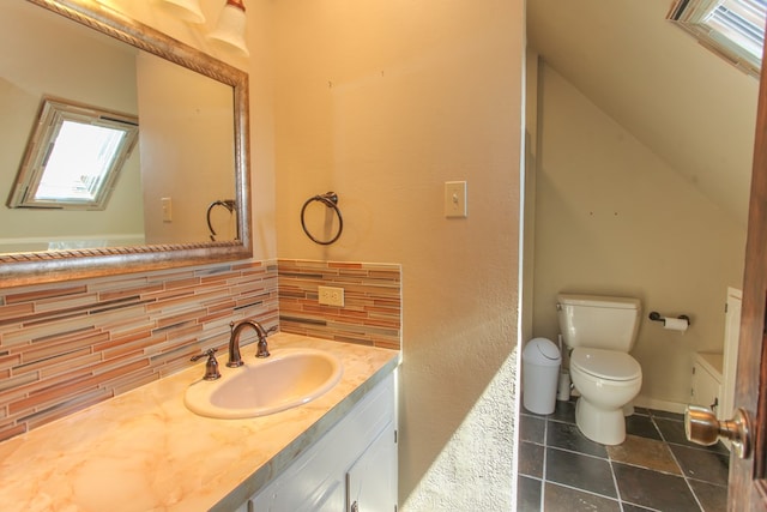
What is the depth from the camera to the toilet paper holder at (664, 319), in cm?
225.8
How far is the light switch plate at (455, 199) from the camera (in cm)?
118.8
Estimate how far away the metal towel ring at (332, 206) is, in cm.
135.9
